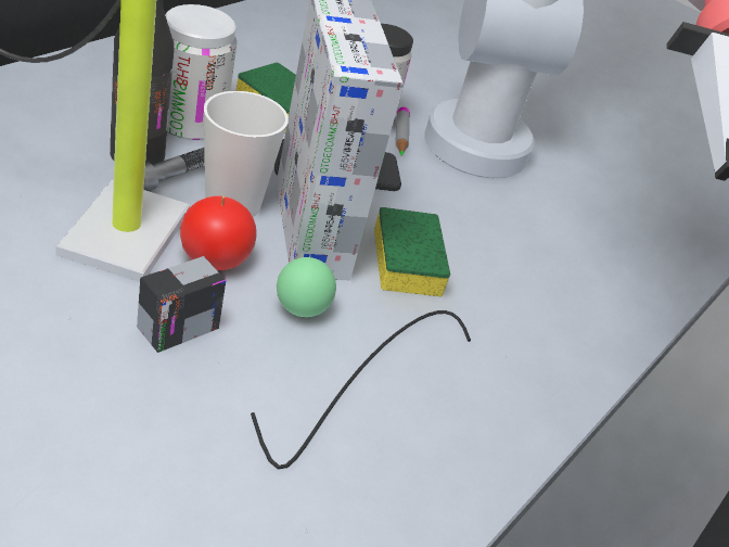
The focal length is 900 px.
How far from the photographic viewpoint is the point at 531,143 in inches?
44.87

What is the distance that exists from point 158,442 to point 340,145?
0.299 metres

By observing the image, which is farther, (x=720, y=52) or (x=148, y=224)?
(x=148, y=224)

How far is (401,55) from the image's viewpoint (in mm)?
1068

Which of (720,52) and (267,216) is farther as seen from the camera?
(267,216)

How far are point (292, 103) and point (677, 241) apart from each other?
1.659ft

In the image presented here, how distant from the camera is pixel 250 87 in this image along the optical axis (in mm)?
1114

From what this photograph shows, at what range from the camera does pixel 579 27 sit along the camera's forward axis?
101.9 centimetres

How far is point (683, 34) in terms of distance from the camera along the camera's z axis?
0.604 metres

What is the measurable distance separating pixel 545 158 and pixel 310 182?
464mm

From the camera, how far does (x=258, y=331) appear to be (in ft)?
2.747

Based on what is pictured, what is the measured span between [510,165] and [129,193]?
48.5cm

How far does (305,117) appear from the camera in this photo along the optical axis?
2.858 ft

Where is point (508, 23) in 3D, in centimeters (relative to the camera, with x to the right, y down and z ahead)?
(16.0, -27.8, 100.5)

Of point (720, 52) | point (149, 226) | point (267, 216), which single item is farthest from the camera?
point (267, 216)

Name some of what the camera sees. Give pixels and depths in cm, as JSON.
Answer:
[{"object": "sponge", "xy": [411, 252], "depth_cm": 92.4}, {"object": "jar", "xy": [199, 64], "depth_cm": 98.0}, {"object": "box", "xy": [336, 132], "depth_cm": 79.6}]

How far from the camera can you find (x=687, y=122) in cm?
136.2

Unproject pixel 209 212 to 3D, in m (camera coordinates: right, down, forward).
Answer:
(-0.146, -0.058, 0.848)
